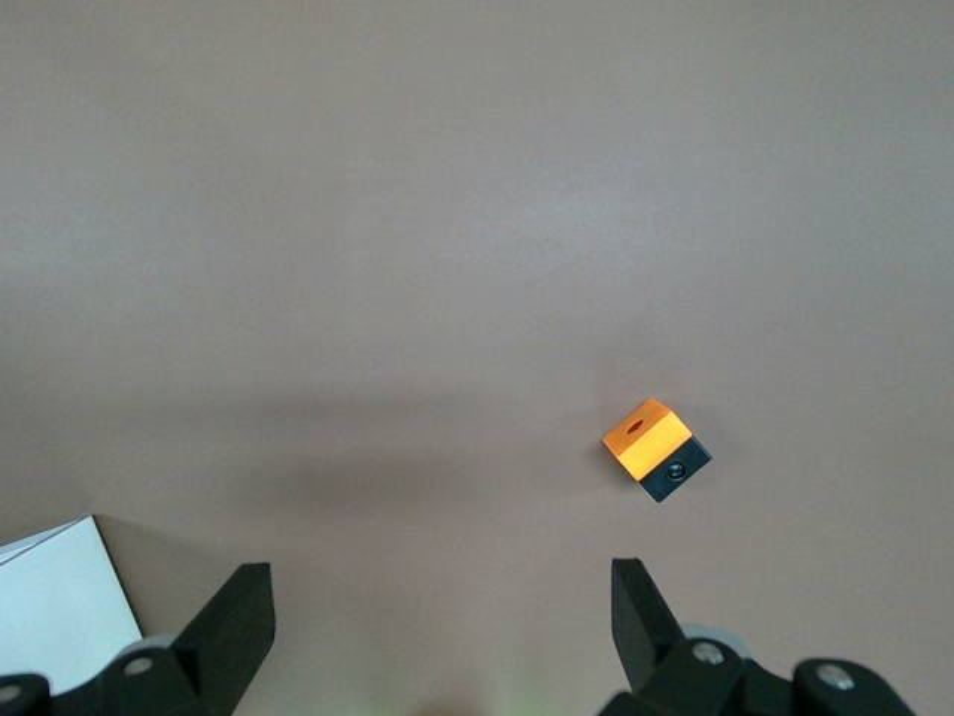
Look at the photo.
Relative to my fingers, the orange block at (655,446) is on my right.
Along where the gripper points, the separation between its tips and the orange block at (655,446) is three hundred ninety-four millimetres.
